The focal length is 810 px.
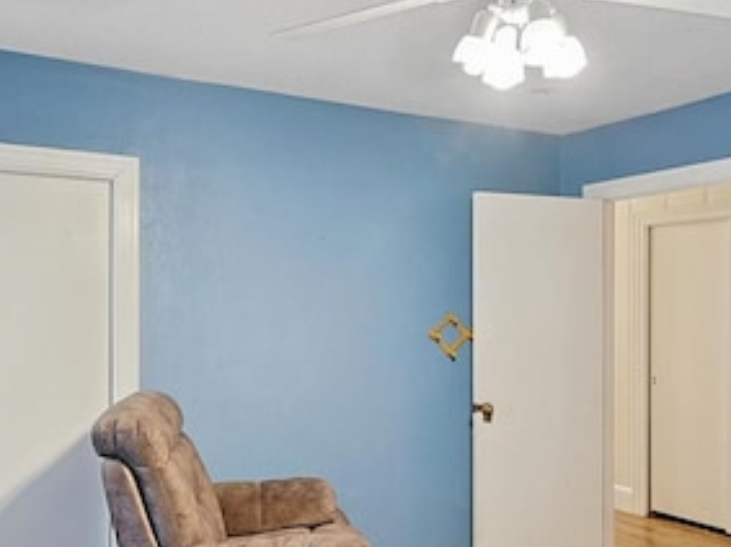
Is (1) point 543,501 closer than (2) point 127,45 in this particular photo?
No

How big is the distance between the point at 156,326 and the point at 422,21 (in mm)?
1652

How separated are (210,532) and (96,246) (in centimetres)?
141

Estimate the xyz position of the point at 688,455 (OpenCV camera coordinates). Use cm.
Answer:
(213, 121, 548)

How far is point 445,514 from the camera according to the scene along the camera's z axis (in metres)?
4.19

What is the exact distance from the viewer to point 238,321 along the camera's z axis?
3.65 m

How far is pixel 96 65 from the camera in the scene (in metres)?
3.32

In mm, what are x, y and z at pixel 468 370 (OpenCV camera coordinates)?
(534, 512, 4290)

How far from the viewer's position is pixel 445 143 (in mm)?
4301

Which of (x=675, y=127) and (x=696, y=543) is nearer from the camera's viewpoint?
(x=675, y=127)

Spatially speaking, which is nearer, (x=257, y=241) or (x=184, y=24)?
(x=184, y=24)

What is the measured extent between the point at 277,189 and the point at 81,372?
1.20 metres

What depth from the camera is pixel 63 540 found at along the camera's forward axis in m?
3.23

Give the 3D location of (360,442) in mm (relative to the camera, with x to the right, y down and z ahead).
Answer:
(-32, 828, 3953)

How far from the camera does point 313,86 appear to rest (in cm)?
368

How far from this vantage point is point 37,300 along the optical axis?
3218 millimetres

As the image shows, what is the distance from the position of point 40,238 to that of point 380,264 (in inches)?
63.7

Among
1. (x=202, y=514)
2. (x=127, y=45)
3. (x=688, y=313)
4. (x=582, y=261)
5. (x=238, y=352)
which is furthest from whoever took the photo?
(x=688, y=313)

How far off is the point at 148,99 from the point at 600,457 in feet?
9.80

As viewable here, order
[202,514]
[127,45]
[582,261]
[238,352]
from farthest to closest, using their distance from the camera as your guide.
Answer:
[582,261]
[238,352]
[127,45]
[202,514]

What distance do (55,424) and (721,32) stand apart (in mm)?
2937

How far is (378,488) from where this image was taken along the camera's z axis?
13.1 ft

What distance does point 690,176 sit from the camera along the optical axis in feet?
13.1
